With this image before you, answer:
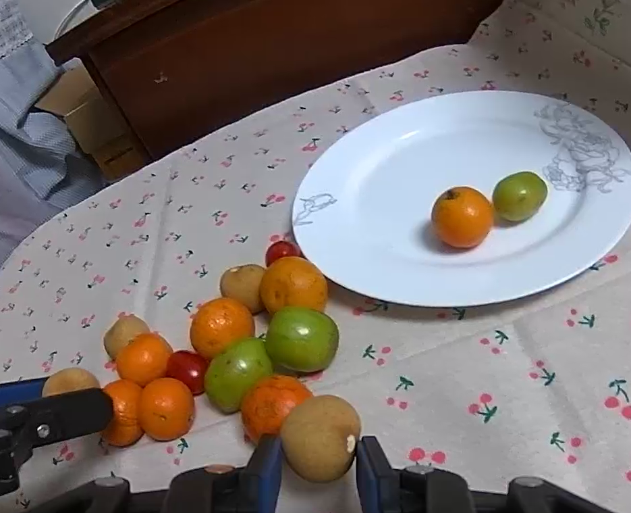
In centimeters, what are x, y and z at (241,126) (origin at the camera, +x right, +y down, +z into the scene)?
(-6.9, -12.5, 46.4)

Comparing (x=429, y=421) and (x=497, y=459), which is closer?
(x=497, y=459)

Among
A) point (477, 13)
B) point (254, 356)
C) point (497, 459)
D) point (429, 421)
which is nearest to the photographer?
point (497, 459)

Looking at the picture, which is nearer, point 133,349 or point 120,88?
point 133,349

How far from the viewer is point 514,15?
1.283ft

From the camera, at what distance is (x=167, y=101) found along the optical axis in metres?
0.503

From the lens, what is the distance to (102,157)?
2.256 ft

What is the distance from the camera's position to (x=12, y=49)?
62.4 cm

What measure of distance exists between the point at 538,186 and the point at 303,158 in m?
0.192

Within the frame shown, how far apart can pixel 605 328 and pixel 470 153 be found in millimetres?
156

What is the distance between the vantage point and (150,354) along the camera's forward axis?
0.814ft

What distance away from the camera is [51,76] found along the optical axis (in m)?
0.694

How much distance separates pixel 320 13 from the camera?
0.442 meters

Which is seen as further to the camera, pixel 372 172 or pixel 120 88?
pixel 120 88

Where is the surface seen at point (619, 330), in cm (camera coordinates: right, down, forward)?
(12.9, 2.7, 18.4)

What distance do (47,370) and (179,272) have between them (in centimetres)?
11.9

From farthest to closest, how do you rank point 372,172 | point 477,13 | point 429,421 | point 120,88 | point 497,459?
point 120,88, point 477,13, point 372,172, point 429,421, point 497,459

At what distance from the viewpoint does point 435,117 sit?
34.3 centimetres

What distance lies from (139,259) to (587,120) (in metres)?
0.327

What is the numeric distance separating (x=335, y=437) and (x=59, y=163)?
68.1cm

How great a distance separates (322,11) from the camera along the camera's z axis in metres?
0.440

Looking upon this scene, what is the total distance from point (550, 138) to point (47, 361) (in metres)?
0.372

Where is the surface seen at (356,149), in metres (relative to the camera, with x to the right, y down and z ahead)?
(0.028, -0.074, 0.341)
